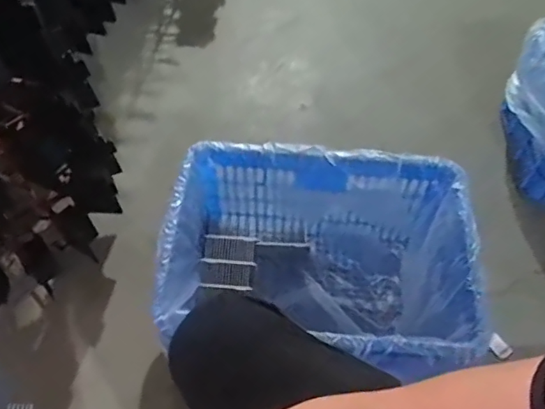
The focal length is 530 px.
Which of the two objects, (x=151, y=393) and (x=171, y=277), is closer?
(x=171, y=277)

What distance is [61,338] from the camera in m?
1.00

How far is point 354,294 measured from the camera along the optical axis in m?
1.05

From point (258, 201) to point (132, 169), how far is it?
0.44 metres

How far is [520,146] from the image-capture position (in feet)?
3.76

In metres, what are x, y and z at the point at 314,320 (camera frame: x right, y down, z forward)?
(0.080, 0.222, 1.004)

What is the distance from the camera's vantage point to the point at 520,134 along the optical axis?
112.6 cm

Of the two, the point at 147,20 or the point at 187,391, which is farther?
the point at 147,20

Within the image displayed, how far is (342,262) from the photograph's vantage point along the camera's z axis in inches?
42.94

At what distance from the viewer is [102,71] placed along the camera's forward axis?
1413 millimetres

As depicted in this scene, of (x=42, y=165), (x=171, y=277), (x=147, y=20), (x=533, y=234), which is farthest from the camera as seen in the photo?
(x=147, y=20)

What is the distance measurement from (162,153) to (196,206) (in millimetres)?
401

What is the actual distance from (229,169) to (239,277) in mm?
208

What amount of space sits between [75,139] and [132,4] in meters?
0.79

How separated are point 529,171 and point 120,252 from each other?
917 mm

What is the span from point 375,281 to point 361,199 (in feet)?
0.62

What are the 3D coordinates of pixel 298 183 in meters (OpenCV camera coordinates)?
(0.048, -0.040, 0.981)

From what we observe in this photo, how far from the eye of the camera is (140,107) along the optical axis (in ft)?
4.33

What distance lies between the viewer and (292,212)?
1055mm

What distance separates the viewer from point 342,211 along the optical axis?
102.8 cm

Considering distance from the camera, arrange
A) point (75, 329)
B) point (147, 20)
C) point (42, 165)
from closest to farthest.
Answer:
point (42, 165), point (75, 329), point (147, 20)

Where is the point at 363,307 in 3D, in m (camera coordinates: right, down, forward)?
(0.180, 0.203, 1.037)
